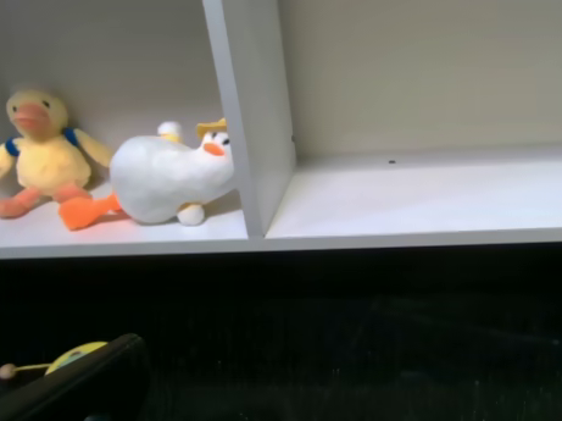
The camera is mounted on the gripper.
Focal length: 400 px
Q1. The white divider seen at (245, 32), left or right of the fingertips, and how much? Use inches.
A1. left 2.9

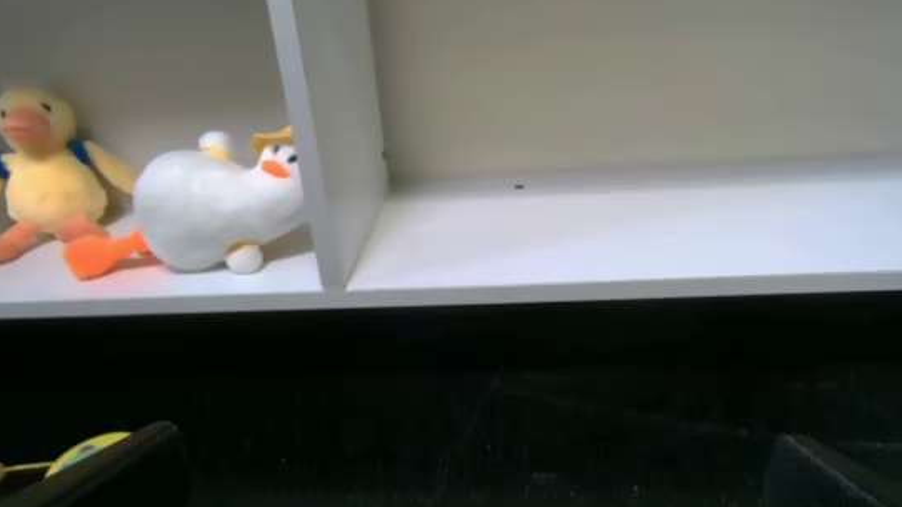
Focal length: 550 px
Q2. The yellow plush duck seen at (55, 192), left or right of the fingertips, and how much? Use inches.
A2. left 11.9

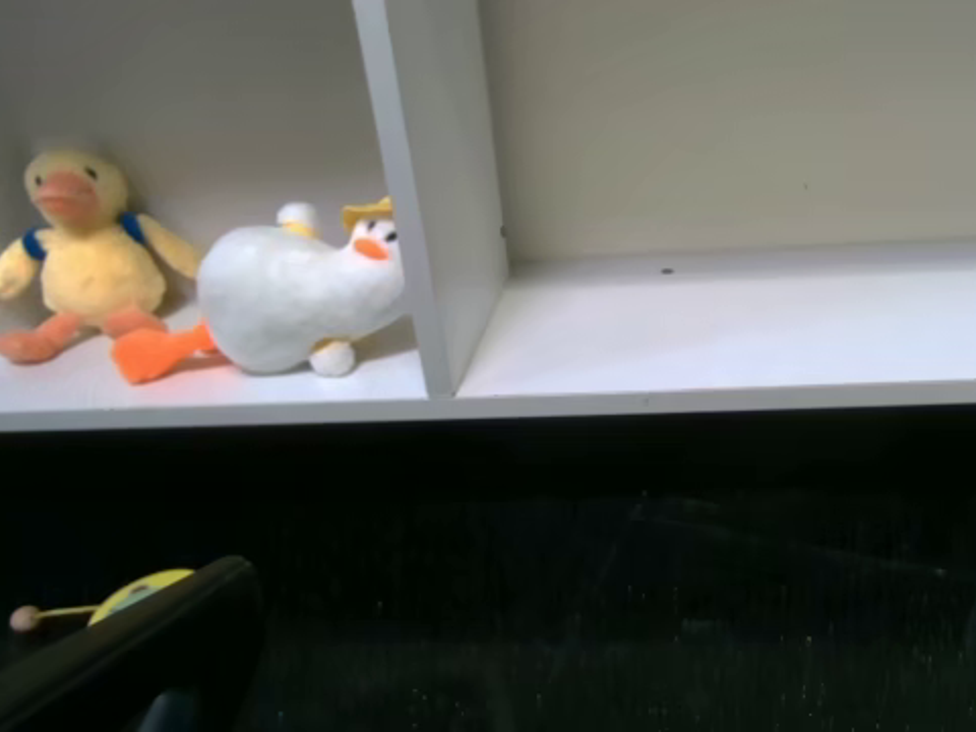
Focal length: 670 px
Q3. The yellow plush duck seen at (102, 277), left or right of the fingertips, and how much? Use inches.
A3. left 11.9

